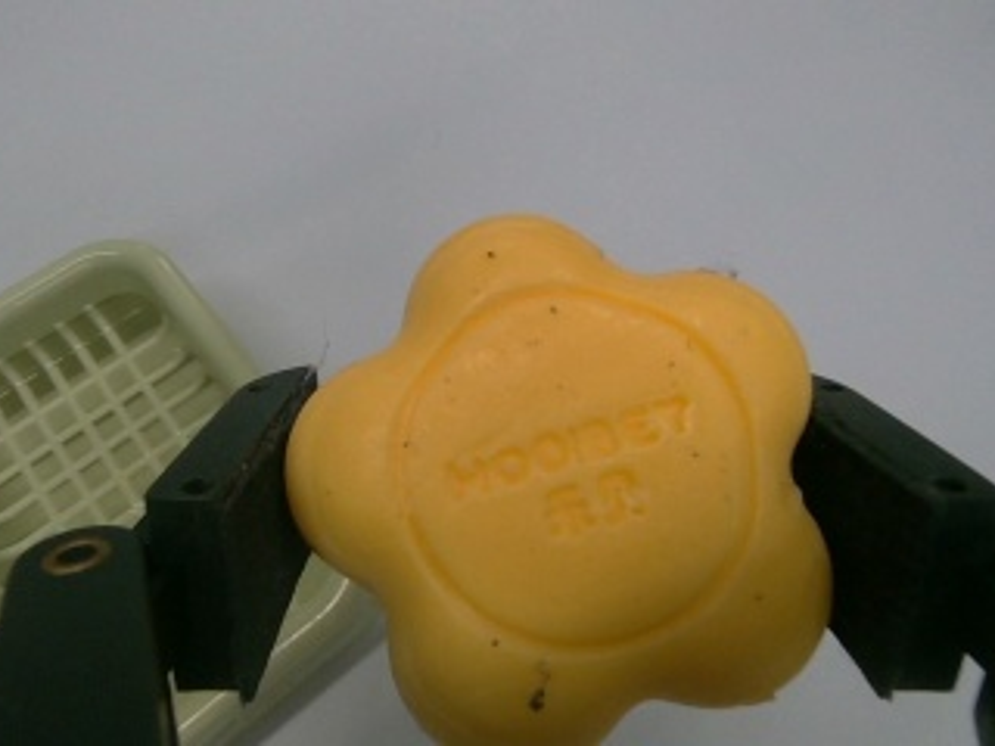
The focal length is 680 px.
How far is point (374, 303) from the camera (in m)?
0.207
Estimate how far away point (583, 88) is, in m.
0.244
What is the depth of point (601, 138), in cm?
23.5
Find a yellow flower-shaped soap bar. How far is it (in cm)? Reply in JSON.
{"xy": [542, 489], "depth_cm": 6.7}
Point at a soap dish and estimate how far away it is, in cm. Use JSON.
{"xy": [26, 418], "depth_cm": 17.6}
